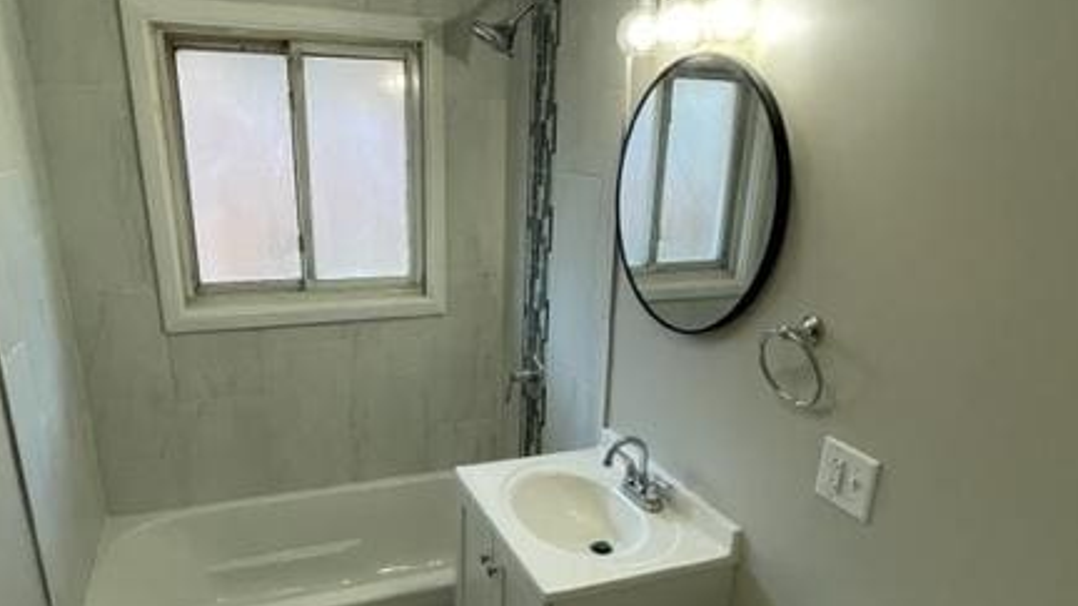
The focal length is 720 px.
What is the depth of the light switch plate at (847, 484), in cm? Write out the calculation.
Endpoints: (824, 437), (867, 521)
True size ≈ 16.5 cm
Apparent size = √((867 − 824)² + (521 − 437)²) = 94 px
Distance from the camera = focal length × true size ÷ apparent size = 720 × 16.5 ÷ 94 = 126.4 cm
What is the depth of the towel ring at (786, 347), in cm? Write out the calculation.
Endpoints: (805, 315), (805, 411)
True size ≈ 17.4 cm
Apparent size = 411 − 315 = 96 px
Distance from the camera = focal length × true size ÷ apparent size = 720 × 17.4 ÷ 96 = 130.5 cm
